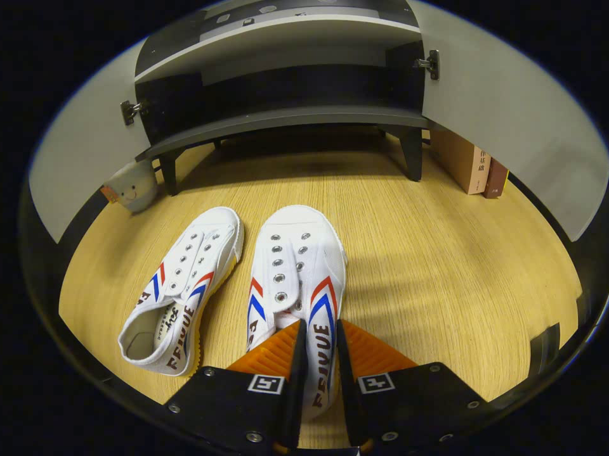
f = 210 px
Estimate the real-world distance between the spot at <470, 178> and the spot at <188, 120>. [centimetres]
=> 60.5 centimetres
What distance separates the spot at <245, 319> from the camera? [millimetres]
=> 162 millimetres
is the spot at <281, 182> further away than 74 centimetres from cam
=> no
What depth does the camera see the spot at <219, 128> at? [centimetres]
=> 23.3 centimetres
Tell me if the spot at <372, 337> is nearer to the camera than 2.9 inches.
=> no
